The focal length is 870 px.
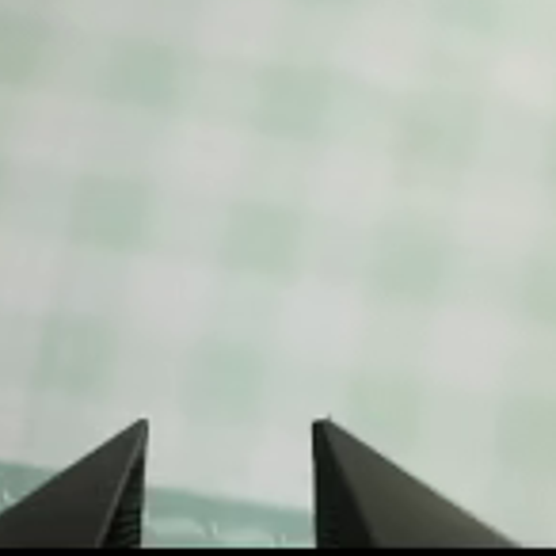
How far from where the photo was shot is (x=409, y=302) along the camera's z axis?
0.461 meters

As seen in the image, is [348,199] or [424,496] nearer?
[424,496]

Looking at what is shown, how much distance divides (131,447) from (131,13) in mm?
345

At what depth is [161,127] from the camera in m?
0.461

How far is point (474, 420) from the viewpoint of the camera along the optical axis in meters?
0.455

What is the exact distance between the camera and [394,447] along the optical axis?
0.449 metres

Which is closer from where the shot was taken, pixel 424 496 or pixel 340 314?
pixel 424 496

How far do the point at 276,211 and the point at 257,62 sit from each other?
0.082 meters

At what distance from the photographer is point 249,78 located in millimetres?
468

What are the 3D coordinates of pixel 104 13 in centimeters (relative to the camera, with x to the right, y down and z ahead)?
(-9.3, -14.3, 46.5)

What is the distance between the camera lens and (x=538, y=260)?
469 millimetres

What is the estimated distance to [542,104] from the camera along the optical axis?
1.575 ft

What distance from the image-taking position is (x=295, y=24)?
1.552 ft

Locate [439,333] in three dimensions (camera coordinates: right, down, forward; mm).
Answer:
(84, 29, 460)

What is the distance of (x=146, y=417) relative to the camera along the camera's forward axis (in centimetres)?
44.1

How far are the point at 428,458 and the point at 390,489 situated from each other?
0.998ft

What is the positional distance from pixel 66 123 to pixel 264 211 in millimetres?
115

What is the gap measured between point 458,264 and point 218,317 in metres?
0.129

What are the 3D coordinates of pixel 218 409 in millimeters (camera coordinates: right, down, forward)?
(-30, 67, 445)

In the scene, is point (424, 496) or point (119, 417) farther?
point (119, 417)

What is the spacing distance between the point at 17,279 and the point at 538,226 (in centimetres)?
27.5
